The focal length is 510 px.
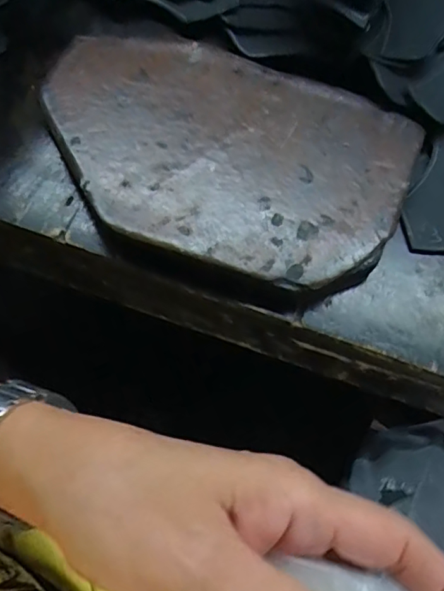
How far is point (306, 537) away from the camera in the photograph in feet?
0.521

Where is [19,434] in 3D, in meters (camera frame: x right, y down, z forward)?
(-0.072, 0.049, 0.178)

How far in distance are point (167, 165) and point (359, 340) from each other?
0.173 meters

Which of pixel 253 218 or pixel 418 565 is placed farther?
pixel 253 218

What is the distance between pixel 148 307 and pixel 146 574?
0.276m

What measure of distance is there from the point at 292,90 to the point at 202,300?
0.169 metres

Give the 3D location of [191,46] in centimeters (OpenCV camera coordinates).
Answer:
(-2.3, -18.9, 38.6)

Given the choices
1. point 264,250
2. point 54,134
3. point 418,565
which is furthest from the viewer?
point 54,134

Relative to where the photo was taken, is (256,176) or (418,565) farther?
(256,176)

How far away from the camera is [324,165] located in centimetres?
34.9

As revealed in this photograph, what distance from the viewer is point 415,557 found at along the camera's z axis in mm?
161

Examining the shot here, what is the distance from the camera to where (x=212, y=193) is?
34.0 cm

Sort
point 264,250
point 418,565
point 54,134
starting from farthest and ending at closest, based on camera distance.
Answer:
point 54,134 > point 264,250 > point 418,565

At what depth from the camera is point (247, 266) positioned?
324 mm

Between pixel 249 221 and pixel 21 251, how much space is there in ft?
0.572

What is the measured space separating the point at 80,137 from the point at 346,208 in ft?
0.619

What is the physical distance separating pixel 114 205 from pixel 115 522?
9.09 inches

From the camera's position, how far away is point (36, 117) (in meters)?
0.366

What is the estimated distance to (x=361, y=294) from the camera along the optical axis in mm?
340

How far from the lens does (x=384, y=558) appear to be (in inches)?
6.38

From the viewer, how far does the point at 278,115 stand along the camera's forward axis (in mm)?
363

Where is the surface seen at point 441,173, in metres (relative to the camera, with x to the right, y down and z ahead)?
(0.160, -0.089, 0.372)

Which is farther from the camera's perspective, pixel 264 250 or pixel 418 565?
pixel 264 250
